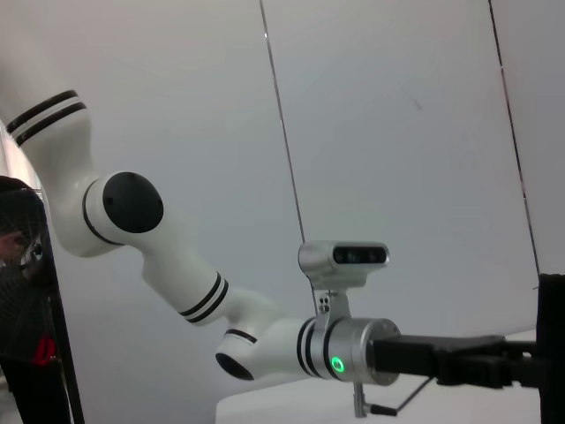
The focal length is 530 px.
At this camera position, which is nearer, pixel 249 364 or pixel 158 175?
pixel 249 364

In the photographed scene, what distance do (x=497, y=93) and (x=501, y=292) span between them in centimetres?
32.1

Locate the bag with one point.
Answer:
[26,310]

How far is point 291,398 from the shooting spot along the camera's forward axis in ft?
2.612

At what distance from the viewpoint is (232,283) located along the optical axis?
2.749 ft

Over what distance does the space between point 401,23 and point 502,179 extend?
297mm

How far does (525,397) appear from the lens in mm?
687

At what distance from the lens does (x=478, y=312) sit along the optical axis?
2.897 feet

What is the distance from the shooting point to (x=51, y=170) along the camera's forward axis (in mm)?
482

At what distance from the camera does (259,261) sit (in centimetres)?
84.2

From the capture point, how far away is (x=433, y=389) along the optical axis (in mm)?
750

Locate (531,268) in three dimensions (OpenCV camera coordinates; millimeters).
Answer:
(392, 89, 873)

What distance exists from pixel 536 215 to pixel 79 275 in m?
0.714

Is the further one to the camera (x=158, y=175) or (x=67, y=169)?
(x=158, y=175)

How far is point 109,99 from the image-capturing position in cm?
79.8

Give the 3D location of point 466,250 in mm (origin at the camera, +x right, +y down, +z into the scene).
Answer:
(290, 61, 877)

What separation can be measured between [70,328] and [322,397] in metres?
0.397
